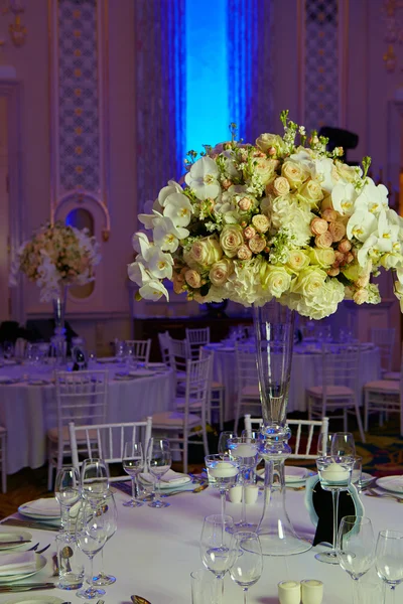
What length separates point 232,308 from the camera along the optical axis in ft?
36.1

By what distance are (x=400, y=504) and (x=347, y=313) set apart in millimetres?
7889

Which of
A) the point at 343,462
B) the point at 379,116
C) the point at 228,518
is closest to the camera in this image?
the point at 228,518

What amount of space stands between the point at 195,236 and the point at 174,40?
9.33 m

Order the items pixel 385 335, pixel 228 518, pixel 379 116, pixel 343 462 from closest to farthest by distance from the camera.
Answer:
1. pixel 228 518
2. pixel 343 462
3. pixel 385 335
4. pixel 379 116

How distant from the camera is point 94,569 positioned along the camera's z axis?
1997 mm

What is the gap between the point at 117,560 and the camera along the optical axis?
208 cm

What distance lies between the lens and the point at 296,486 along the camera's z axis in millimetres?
2781

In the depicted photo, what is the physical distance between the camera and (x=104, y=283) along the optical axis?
34.5 ft

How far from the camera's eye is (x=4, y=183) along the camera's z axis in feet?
33.0

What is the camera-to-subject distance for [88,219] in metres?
10.5

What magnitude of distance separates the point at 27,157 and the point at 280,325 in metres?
8.60

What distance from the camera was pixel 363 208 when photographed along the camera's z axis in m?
1.95

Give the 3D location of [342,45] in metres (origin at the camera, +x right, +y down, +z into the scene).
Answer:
(2.04, -3.73, 11.48)

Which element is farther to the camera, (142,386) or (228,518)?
(142,386)

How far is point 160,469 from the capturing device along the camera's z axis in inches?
99.0

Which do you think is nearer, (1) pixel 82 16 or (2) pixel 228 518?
(2) pixel 228 518

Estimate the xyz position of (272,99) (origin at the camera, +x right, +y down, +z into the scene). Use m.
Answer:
(1.01, -2.87, 11.18)

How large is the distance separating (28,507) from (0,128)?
27.5ft

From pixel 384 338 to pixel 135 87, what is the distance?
15.4 feet

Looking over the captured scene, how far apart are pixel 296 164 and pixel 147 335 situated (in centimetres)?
812

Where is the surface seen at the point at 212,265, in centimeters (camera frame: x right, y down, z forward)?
(3, -9, 203)
